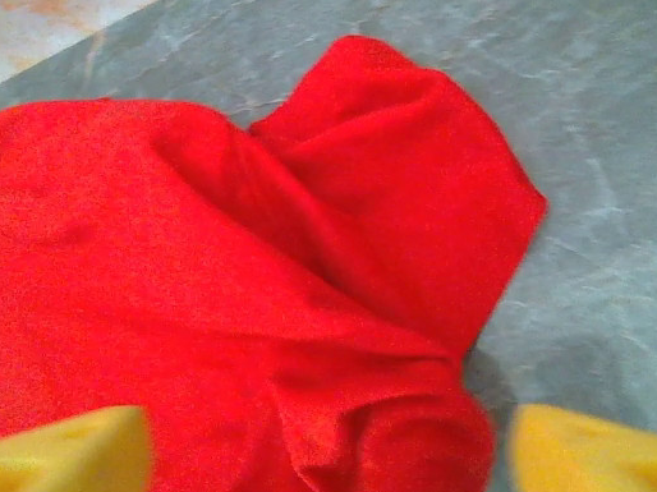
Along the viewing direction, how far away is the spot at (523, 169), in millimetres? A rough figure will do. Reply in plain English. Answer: 207 millimeters or so.
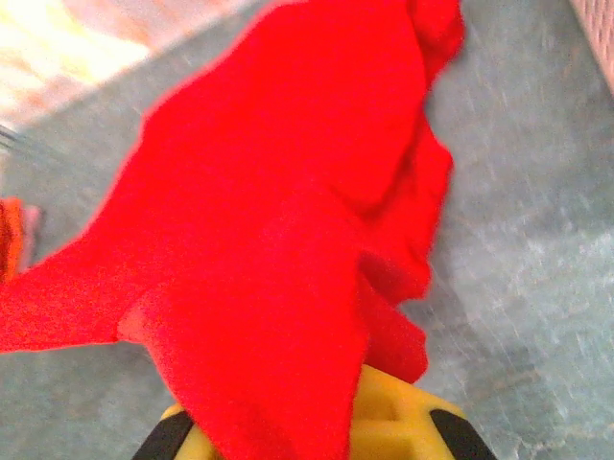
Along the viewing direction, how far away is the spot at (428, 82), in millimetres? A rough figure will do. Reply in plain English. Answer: 336 millimeters or so.
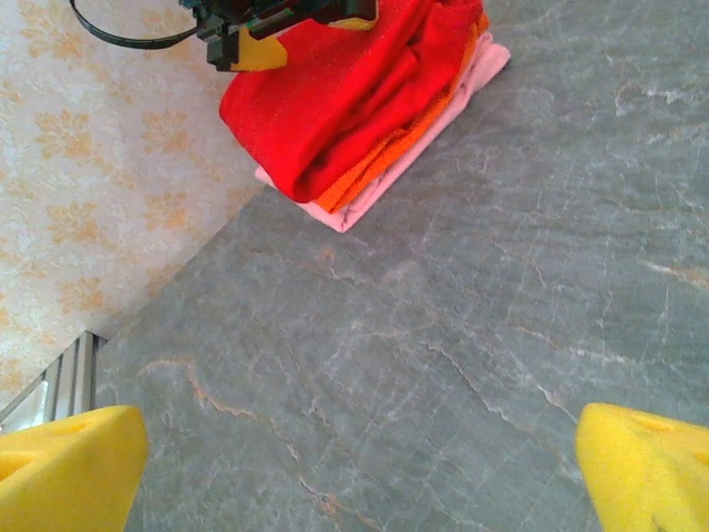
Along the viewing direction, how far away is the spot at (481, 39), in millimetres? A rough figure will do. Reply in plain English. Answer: 327 millimeters or so.
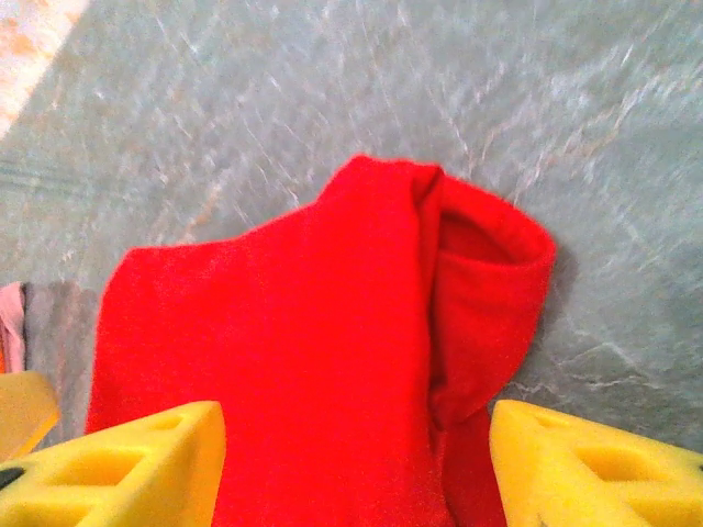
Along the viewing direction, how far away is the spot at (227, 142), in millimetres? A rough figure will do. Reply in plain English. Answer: 229 millimeters or so.
